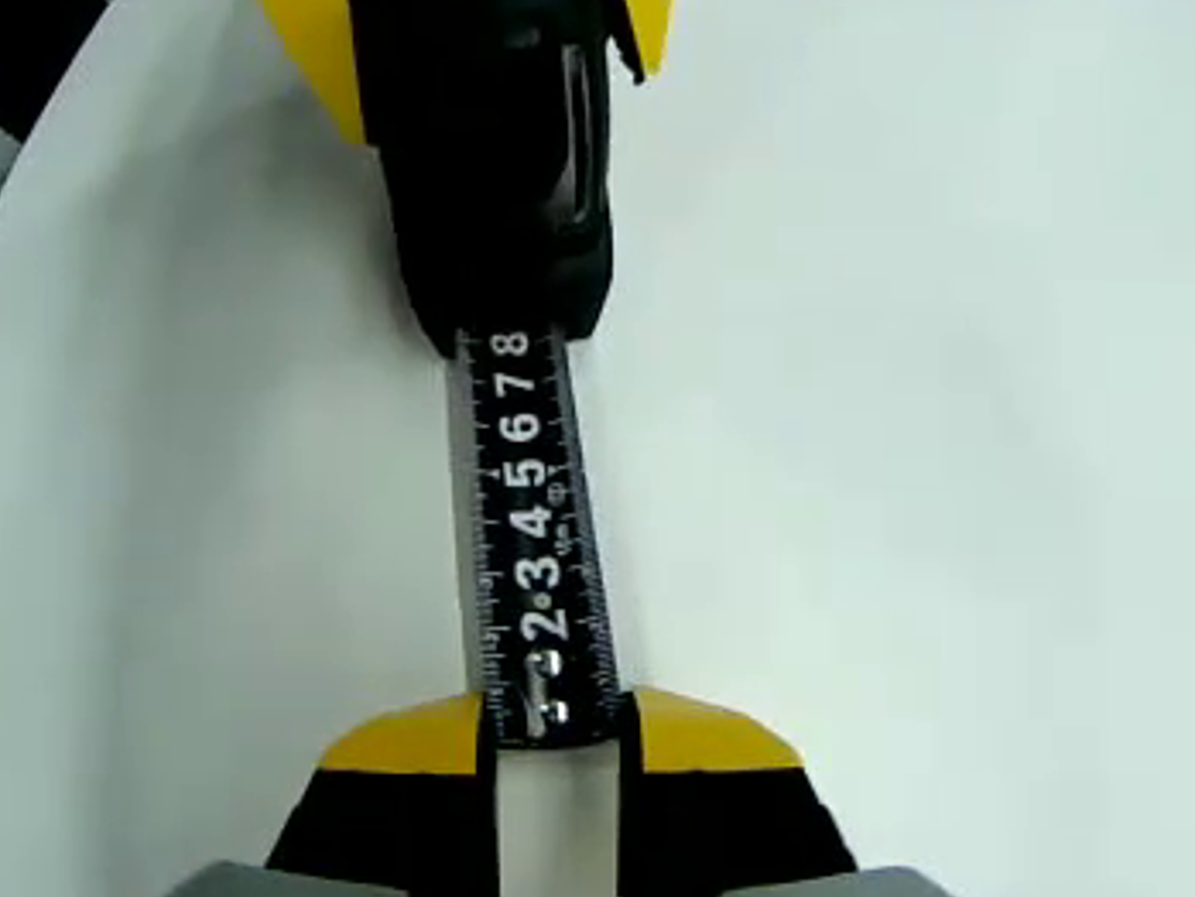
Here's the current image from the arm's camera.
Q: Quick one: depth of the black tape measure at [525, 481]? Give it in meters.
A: approx. 0.140 meters
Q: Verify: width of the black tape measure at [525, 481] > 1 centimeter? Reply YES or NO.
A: YES
